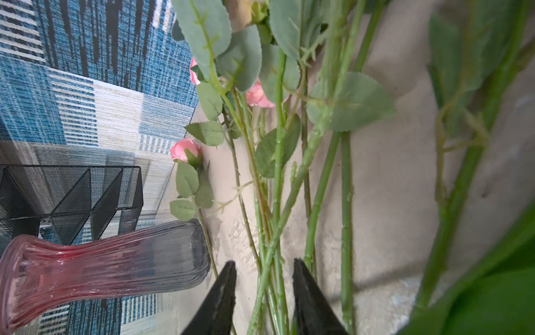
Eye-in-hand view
### Which edge of the photo, left or right, is the vase near (155, 260) farther from?
(a) left
(b) right
b

### If a torch held at the camera lights two identical objects, which ends up lit more weakly, the vase near (155, 260) or the pink rose near (257, 99)?
(a) the pink rose
(b) the vase
b

### Suppose the image is mirrored top-to-bottom; is the pink rose near (257, 99) then positioned higher in it than the vase near (155, 260)?
(a) yes
(b) no
b

### Sorting the vase near (155, 260) and the stem near (450, 211) by pixel x in descending order, which comes first, the vase near (155, 260) or the stem near (450, 211)?
(a) the vase
(b) the stem
b

### With x set to the pink rose near (257, 99)'s center column, would img[:, x:] contain the stem near (450, 211)'s center?
(a) yes
(b) no
a

### Would the pink rose near (257, 99) need a longer hook than the stem near (450, 211) to pull it in to the camera?
(a) no
(b) yes
b

